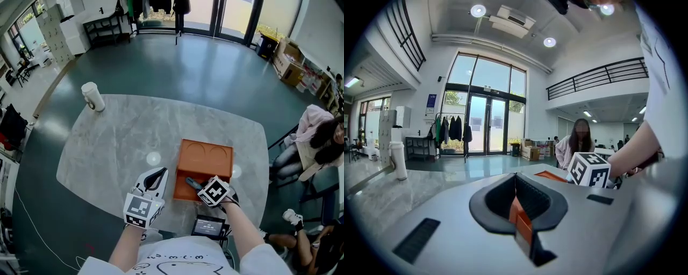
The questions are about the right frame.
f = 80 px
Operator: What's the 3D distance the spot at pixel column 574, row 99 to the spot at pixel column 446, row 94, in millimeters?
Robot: Roughly 4780 millimeters.
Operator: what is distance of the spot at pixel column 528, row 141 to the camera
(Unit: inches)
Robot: Roughly 131 inches.
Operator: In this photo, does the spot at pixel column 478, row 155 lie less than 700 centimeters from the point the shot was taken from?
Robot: Yes.
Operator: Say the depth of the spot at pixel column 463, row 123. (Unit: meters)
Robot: Roughly 2.54 meters.
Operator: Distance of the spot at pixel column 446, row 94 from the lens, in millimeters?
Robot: Roughly 2170 millimeters.
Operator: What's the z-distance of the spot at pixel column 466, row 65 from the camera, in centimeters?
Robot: Roughly 234 centimeters.
